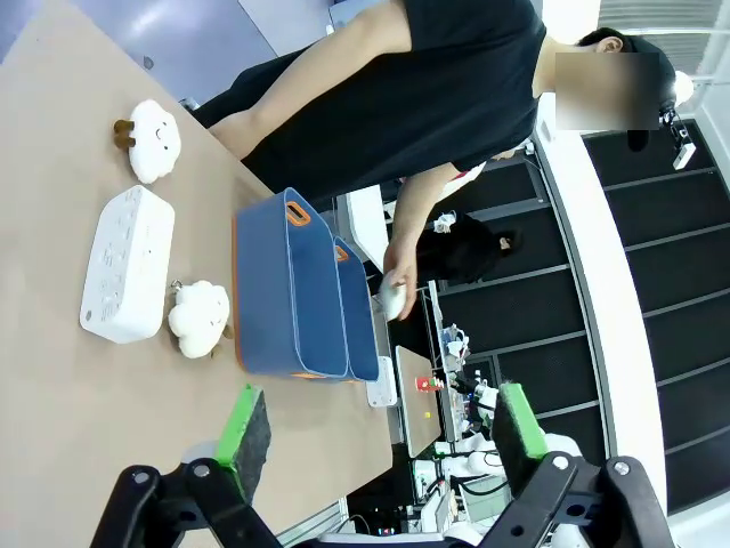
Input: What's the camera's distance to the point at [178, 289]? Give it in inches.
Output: 17.7
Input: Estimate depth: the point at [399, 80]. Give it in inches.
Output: 26.1
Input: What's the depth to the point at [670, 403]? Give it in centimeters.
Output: 322.8
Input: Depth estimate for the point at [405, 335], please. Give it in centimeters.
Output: 492.4
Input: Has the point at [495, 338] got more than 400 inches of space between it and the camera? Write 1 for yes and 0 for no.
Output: 0
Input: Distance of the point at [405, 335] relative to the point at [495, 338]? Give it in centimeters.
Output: 108.2
